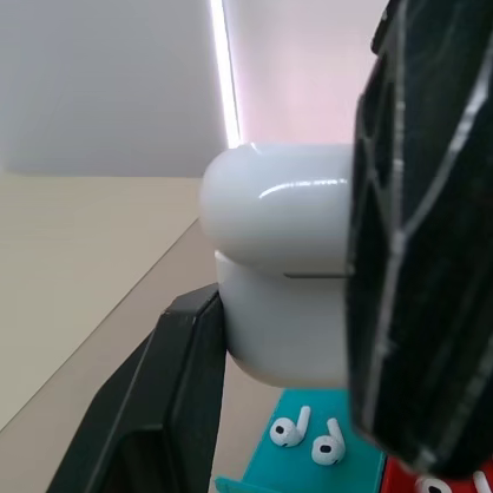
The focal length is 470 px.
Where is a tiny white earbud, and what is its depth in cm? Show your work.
Location: (329, 448)
Opposite edges: (328, 420), (328, 465)
Span in the image = 465 − 420 = 45 px
Physical span ≈ 2.6 cm
Distance = focal length × physical span / span in the image = 470 × 2.6 / 45 = 27.2 cm
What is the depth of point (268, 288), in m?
0.082
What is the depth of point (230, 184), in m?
0.074
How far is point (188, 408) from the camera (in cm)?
6.6
